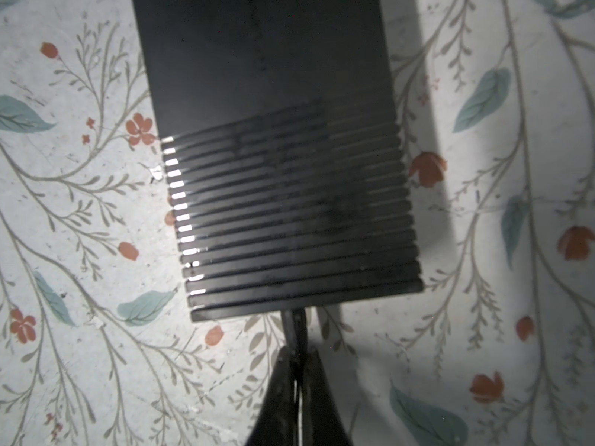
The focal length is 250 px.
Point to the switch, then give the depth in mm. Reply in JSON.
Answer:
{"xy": [272, 154], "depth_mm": 70}

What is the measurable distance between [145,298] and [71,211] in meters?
0.05

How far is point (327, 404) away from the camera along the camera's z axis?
0.07 metres

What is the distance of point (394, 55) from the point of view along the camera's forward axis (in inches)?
3.33

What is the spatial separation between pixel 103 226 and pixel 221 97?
7.8 cm

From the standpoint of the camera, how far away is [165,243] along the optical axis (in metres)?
0.10

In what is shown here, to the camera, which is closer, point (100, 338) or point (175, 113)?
point (175, 113)

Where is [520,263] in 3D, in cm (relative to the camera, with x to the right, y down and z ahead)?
(7.7, 1.3, 8.6)

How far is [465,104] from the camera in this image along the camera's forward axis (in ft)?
0.27

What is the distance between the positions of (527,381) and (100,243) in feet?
0.57

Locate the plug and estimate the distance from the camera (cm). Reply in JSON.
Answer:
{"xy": [295, 324], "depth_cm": 8.6}

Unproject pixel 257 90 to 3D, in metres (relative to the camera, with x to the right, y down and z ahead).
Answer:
(-0.012, -0.036, 0.072)

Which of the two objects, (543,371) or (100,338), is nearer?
(543,371)

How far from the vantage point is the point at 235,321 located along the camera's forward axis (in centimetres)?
10.3

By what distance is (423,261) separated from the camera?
9.0 centimetres

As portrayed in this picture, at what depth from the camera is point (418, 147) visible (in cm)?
8.7

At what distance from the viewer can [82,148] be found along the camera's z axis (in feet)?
0.34

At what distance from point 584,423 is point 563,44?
120 millimetres

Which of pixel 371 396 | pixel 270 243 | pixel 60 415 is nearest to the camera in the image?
pixel 270 243
